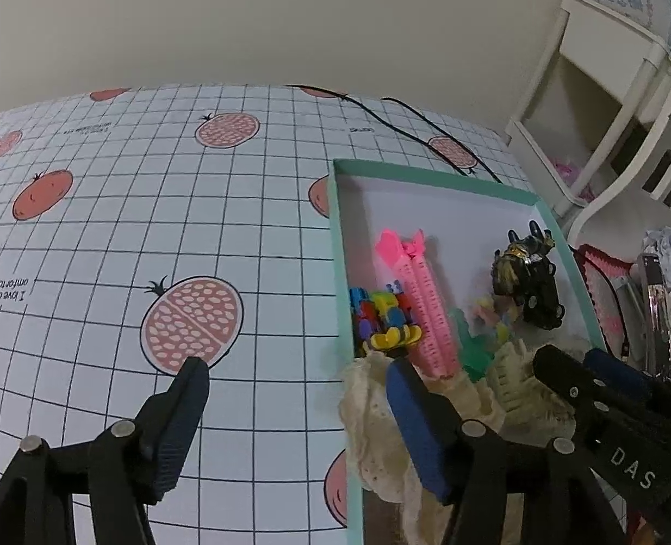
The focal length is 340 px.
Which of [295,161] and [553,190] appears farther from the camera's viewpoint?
[553,190]

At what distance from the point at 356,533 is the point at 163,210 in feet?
0.842

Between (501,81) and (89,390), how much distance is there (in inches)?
25.83

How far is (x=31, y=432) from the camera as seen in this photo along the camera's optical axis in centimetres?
12.2

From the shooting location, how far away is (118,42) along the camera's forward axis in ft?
1.059

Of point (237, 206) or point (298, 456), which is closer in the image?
point (298, 456)

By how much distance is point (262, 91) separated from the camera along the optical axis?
370 millimetres

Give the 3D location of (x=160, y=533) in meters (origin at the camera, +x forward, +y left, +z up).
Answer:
(0.119, 0.088, -0.140)

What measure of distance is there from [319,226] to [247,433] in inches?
6.31

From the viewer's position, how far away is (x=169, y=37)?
1.130ft

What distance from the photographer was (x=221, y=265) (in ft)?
0.727

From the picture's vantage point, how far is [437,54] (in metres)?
0.418

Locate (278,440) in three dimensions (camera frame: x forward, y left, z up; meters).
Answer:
(0.167, 0.030, -0.093)

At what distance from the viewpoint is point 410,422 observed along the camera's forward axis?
8.9 centimetres

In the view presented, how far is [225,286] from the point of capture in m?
0.213

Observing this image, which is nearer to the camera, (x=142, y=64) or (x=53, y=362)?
(x=53, y=362)

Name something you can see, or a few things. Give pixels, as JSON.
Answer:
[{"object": "lace cloth", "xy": [372, 421]}]

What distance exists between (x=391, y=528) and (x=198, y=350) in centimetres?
14.7
